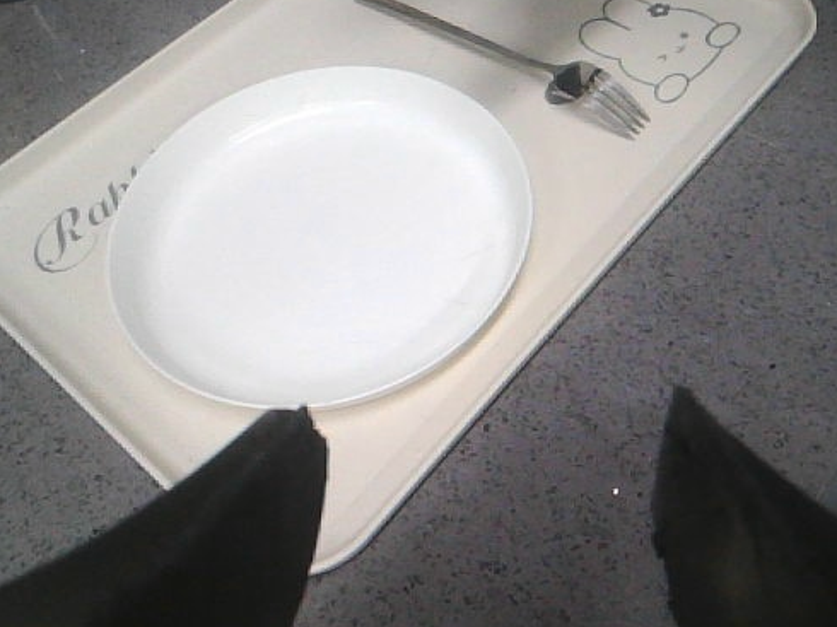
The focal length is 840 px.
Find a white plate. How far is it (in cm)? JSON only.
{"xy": [323, 234], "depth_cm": 38.0}
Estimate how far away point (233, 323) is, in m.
0.356
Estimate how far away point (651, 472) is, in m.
0.312
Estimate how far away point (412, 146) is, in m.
0.406
